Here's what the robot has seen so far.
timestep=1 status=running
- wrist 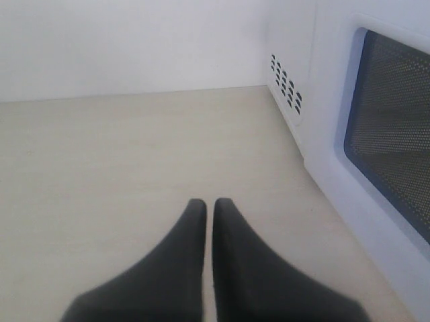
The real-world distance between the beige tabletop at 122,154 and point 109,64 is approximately 219 mm.
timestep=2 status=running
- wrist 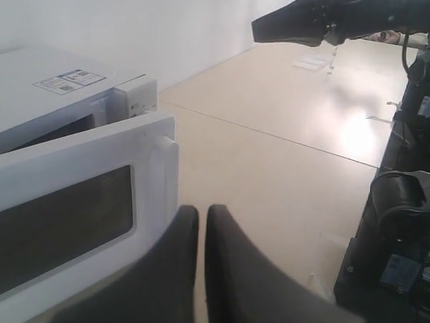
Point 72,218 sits 466 mm from the camera.
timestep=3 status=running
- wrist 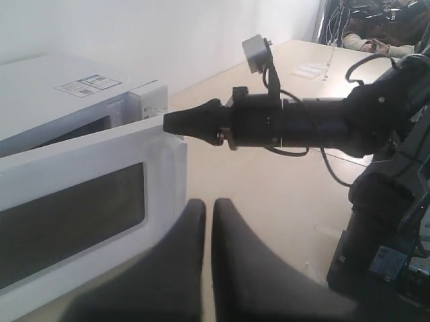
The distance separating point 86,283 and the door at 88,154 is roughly 243 mm.
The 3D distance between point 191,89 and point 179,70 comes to 121 mm.
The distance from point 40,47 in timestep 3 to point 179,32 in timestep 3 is 483 mm.
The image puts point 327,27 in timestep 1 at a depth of 328 mm.
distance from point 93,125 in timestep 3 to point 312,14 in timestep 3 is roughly 2067 mm
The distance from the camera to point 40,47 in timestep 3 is 690 mm.
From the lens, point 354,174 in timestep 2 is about 854 mm away.
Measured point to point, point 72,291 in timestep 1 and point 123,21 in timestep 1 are 440 mm apart.
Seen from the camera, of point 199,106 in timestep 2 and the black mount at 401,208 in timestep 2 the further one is point 199,106 in timestep 2.
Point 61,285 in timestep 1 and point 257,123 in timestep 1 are 357 mm apart.
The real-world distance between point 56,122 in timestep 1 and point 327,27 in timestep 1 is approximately 464 mm.
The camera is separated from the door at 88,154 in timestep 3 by 415 mm.
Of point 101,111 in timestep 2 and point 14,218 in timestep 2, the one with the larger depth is point 101,111 in timestep 2.
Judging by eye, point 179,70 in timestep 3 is 1149 mm from the camera.
